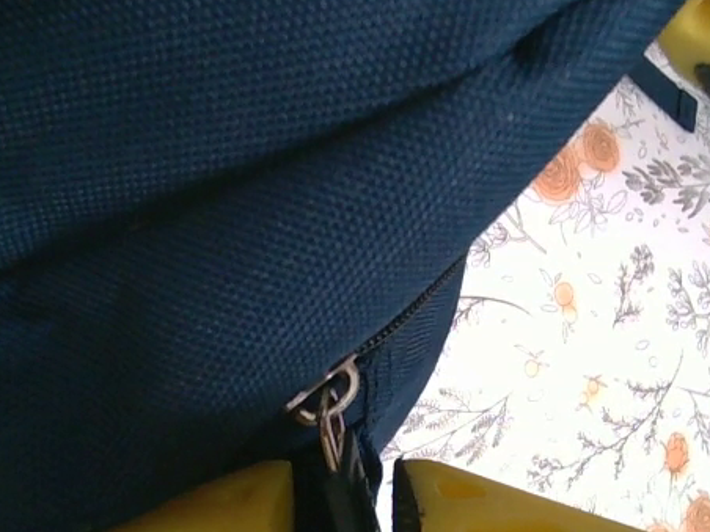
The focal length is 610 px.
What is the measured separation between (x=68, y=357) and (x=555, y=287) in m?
0.265

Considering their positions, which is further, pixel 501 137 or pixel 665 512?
pixel 665 512

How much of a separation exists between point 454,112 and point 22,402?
2.04 inches

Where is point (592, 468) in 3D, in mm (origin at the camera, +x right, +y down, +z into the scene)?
(110, 94, 287)

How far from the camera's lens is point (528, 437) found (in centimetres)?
27.1

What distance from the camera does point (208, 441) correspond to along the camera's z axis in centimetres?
6.7

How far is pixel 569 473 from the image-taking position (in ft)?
0.915

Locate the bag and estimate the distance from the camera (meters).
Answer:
(145, 121), 0.052 meters

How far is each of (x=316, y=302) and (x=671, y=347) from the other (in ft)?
1.056

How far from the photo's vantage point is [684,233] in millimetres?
351

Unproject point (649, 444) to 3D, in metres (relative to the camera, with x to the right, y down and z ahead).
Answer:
(0.147, 0.089, 0.308)

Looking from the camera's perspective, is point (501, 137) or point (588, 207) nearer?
point (501, 137)

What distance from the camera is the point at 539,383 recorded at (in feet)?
0.916

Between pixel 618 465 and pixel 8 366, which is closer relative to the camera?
pixel 8 366

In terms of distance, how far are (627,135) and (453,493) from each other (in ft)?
1.031

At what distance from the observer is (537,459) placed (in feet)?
0.891

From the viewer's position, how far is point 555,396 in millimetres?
283

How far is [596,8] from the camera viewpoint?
0.059m
